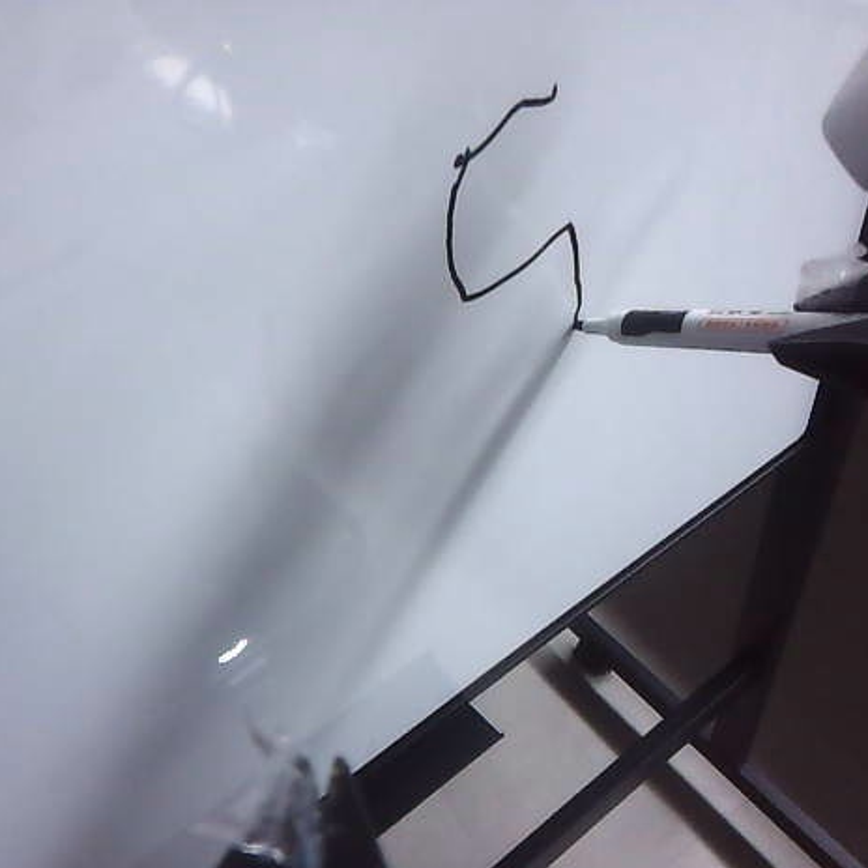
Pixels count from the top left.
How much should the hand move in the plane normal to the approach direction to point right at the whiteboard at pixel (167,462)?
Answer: To line the gripper up with the whiteboard at pixel (167,462) in its own frame, it should move 6.9 centimetres to the left and 6.1 centimetres down.
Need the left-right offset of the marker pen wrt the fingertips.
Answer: To be in line with the marker pen, the fingertips should slide 12.0 centimetres to the right.
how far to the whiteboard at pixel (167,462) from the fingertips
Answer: Distance from the claw tips to the whiteboard is estimated at 20.2 centimetres.
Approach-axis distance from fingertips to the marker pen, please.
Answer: The axial distance from the jaws to the marker pen is 23.6 centimetres.
